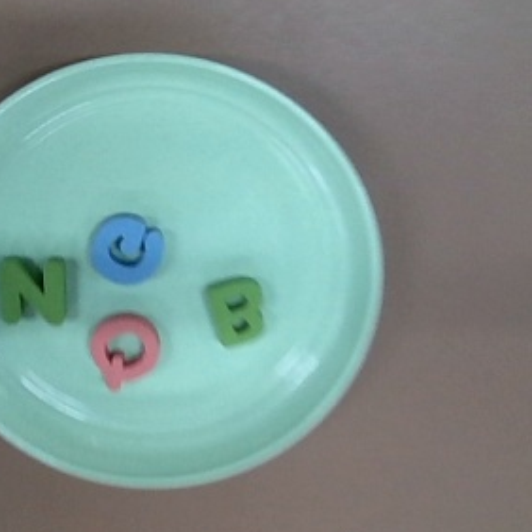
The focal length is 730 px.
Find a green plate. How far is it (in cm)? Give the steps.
Position in the image: (178, 142)
Endpoints: (150, 55), (150, 487)
Span in pixels = 487 - 55 = 432 px
Real span ≈ 19.8 cm
Distance from the camera = focal length · real span / span in pixels = 730 · 19.8 / 432 = 33.5 cm
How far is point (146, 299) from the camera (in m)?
0.34
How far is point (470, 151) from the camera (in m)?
0.32
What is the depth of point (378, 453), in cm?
37.2
